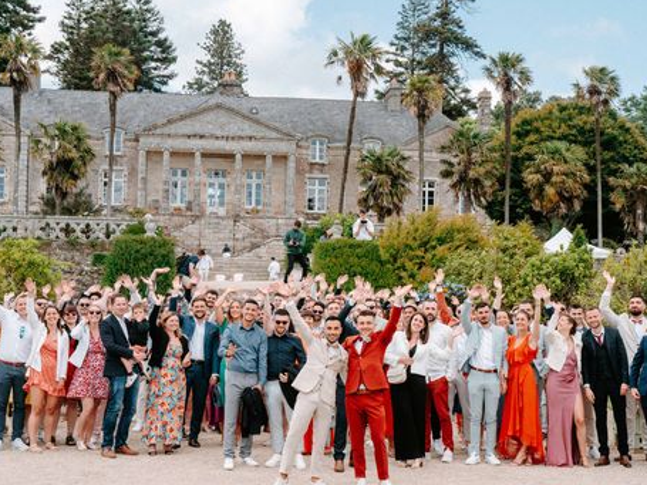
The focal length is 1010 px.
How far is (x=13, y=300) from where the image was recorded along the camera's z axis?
12.5 m

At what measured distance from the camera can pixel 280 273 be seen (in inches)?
1444

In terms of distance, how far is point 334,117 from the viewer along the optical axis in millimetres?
59652

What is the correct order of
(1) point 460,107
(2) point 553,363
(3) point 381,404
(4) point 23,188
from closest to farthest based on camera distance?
(3) point 381,404, (2) point 553,363, (4) point 23,188, (1) point 460,107

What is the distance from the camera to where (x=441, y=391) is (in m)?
11.2

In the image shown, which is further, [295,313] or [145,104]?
[145,104]

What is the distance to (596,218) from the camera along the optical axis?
5286 cm

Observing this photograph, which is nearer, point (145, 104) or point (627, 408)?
point (627, 408)

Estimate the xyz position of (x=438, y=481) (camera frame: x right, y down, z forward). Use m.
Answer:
(1.10, 2.28, 9.61)

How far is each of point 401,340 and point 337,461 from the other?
4.85 feet

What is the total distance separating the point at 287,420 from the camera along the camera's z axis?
11.3 meters

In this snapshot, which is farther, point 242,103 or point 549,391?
point 242,103

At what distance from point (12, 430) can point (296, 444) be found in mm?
4135

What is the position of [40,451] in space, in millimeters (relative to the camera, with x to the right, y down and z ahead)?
(-3047, 2252, 10989)

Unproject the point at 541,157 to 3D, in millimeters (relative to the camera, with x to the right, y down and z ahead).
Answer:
(10690, -4193, 49209)

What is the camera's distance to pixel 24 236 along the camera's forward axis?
3603cm

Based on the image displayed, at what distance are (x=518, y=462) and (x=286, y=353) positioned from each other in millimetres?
2811

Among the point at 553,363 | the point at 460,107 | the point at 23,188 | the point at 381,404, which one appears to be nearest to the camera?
the point at 381,404

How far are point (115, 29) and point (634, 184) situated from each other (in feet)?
134

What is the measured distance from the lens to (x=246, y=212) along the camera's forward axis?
5654 cm

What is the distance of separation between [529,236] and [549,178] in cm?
2288

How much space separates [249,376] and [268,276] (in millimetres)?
27740

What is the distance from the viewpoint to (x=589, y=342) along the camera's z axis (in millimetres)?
10963
